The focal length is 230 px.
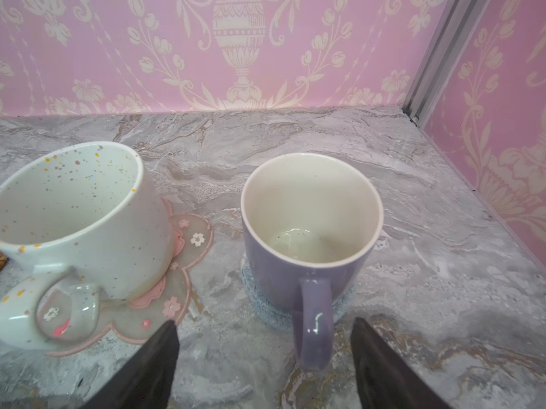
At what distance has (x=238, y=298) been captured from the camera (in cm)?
19.8

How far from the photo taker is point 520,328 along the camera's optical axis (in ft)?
0.630

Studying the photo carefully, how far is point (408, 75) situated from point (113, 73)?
520 millimetres

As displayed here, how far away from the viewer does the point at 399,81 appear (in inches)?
17.08

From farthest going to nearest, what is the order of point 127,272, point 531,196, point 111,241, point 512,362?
point 531,196 > point 512,362 > point 127,272 > point 111,241

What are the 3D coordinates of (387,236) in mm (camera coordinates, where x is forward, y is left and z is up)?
(244, -116, -30)

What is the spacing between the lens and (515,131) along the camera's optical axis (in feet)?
1.005

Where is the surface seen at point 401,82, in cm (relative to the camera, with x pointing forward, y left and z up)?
(43.5, -23.5, 20.9)

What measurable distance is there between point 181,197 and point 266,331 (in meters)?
0.170

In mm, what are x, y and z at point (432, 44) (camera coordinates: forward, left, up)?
(392, -261, 245)

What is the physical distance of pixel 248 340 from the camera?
0.583 feet

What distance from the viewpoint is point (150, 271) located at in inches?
6.78

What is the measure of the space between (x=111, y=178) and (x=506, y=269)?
1.180ft

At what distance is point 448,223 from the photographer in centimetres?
25.7

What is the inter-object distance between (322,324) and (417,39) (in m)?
0.465

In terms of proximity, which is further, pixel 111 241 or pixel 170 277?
pixel 170 277

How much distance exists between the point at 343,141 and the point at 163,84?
322mm

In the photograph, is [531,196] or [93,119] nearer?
[531,196]

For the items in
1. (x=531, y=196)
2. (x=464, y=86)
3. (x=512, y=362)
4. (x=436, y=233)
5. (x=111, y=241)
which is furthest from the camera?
(x=464, y=86)

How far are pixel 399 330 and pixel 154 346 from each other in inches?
7.18

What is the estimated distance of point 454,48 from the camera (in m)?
0.374

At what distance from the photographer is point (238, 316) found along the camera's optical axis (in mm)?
189

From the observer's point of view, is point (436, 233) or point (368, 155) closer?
point (436, 233)
